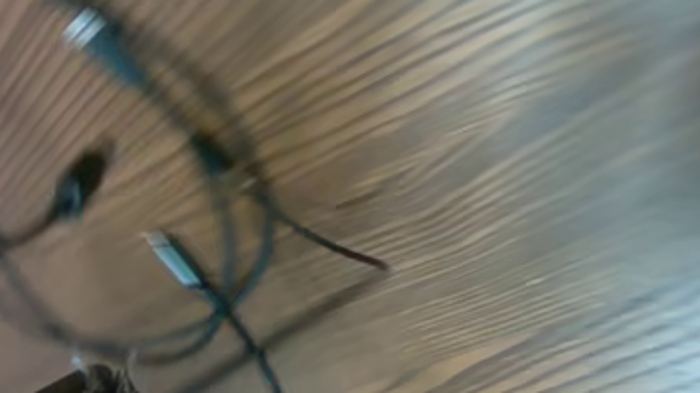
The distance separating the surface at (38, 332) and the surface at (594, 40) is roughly 412 mm.
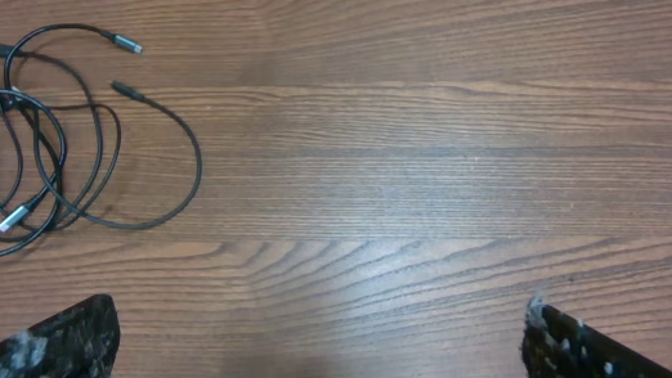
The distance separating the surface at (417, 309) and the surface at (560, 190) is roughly 179 mm.
